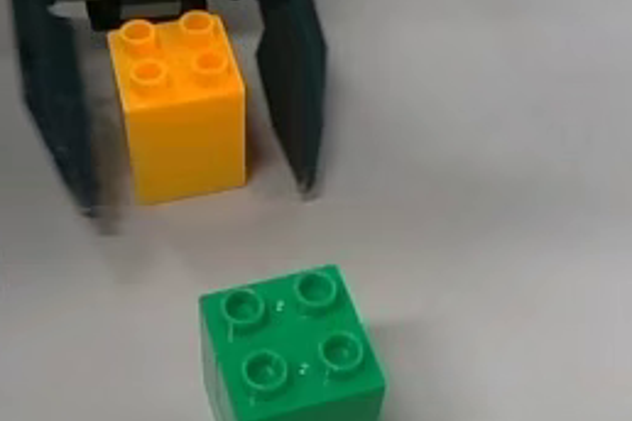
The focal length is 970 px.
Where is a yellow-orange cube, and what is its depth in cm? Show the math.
Location: (180, 81)
Endpoints: (169, 24), (199, 195)
Size in the image = √((199 − 169)² + (195 − 24)²) = 174 px
Real size ≈ 4.6 cm
Distance from the camera = focal length × real size ÷ size in the image = 970 × 4.6 ÷ 174 = 25.6 cm
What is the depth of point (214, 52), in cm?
24.0
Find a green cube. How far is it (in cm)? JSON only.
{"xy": [292, 373], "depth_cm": 19.2}
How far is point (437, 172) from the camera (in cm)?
26.5
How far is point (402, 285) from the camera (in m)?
0.242
